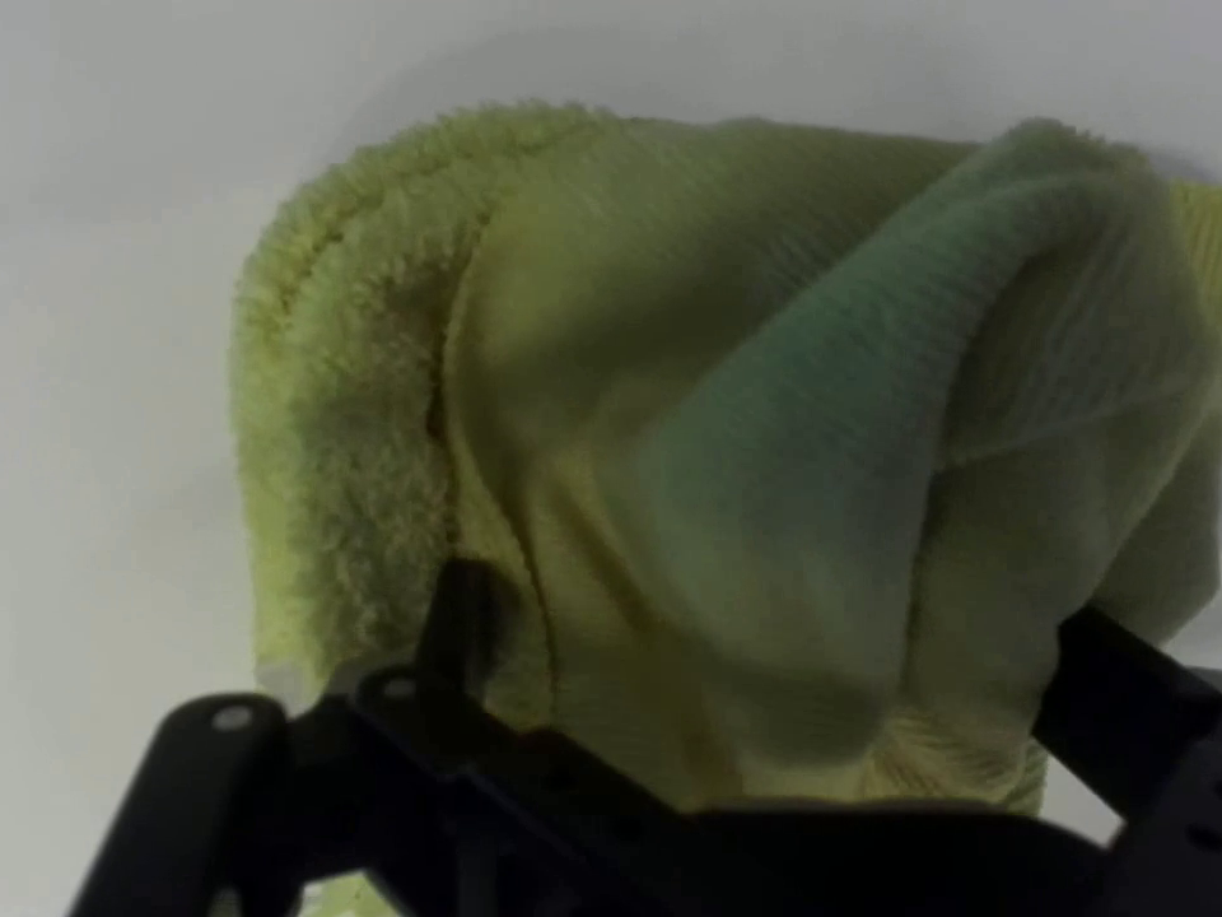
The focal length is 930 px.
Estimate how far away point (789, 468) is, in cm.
12.5
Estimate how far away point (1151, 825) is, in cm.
8.5
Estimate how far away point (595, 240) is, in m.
0.140
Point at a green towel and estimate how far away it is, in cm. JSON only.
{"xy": [800, 534], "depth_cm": 12.7}
